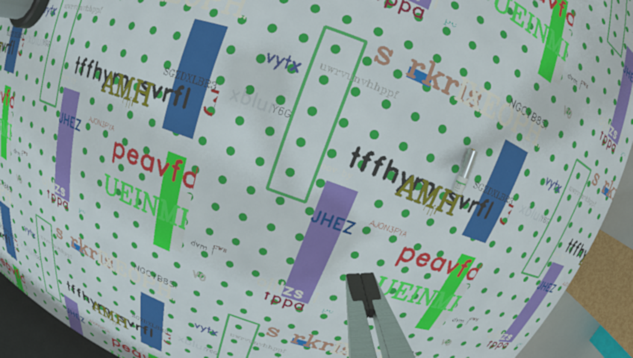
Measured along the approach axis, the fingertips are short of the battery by 0.092 m.
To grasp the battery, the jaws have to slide right.
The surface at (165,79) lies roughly 0.240 m from the fingertips.
